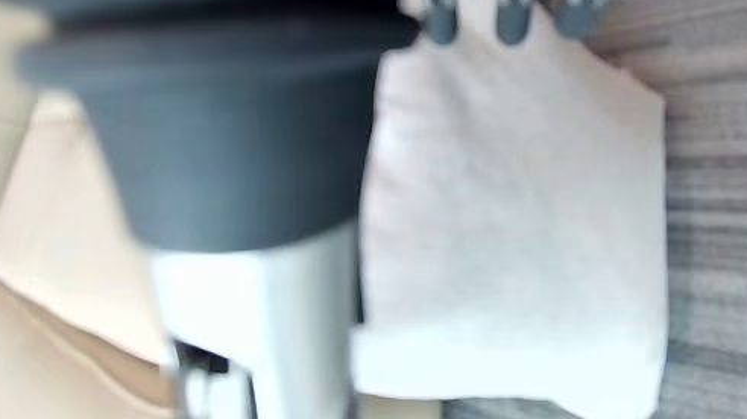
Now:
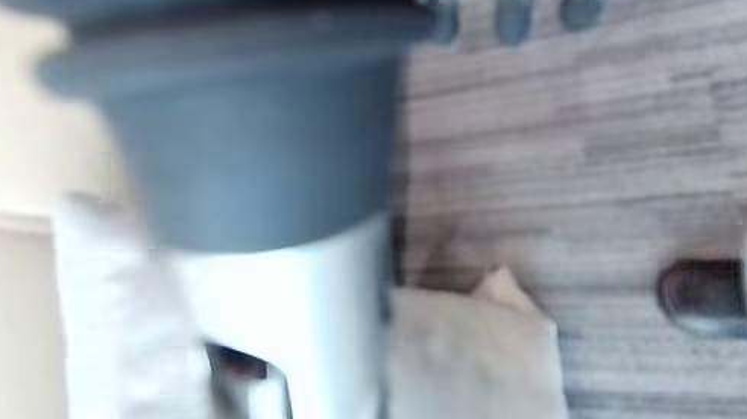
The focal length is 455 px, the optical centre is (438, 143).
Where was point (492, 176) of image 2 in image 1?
[623, 0]
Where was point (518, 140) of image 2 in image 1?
out of view
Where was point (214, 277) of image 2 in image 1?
on the gripper
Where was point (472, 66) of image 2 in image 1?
out of view
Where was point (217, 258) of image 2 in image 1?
on the gripper
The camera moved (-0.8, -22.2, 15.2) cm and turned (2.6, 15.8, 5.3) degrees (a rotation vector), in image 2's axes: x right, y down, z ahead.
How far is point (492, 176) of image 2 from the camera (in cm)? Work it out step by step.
In image 1: (623, 0)
Lens distortion: small
With the camera's turn undone = (623, 0) rotated by (-2.6, -15.8, -5.3) degrees = (475, 21)
Disparity in y = 21 - 176 = -155 px
Pixels from centre = 21 - 143 = -122 px
Depth = (focal length * move down - pixels from centre * move ahead) / disparity = (455 * (-22.2) - (-122) * 15.2) / (-155) = (-10101 - (-1854.4)) / (-155) = -8246.6 / (-155) = 53.2 cm
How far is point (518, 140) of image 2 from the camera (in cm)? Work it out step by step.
In image 1: out of view, so can't triangulate
Depth by eye: about 53.6 cm
